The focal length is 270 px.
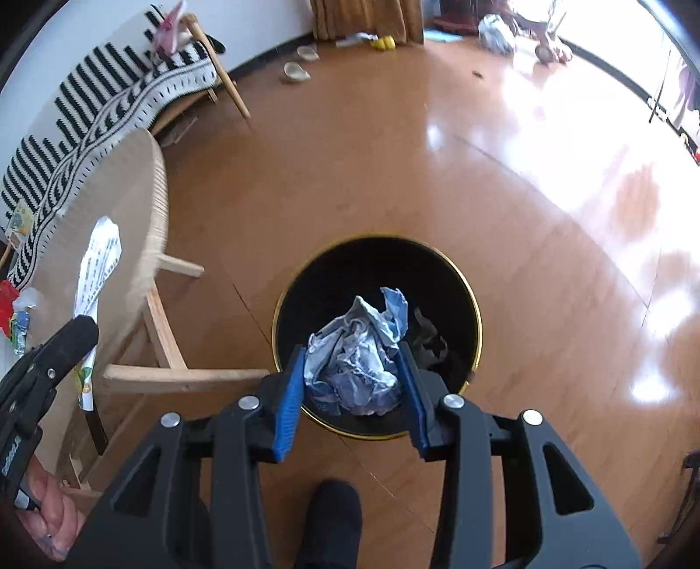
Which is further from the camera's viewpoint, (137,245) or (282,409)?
(137,245)

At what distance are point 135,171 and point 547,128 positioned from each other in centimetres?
119.4

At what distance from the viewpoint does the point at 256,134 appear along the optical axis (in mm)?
928

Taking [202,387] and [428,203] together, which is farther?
[428,203]

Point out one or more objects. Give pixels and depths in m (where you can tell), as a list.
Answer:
- shiny wood floor [525,196]: 0.592 m
- open bin [464,280]: 0.289 m
- crumpled blue-grey paper ball [358,354]: 0.101 m
- striped sofa [109,100]

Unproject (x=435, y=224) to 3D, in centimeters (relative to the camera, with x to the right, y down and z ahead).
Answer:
(20.1, -15.0, 61.2)

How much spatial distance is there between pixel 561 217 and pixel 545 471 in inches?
30.19

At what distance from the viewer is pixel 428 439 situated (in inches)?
2.57

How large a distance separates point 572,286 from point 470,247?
286 mm

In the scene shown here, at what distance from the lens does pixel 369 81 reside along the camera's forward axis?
0.944 meters

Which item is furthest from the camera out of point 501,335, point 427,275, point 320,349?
point 501,335

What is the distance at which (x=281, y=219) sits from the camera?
71.1 centimetres

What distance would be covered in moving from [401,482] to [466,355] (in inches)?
13.10

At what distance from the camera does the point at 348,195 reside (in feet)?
2.282

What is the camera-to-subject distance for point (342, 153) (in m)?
0.767

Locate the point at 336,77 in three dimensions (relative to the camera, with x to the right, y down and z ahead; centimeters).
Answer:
(-7.4, -101.8, 101.4)

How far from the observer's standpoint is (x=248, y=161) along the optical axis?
2.818 ft

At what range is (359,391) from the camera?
0.318 ft
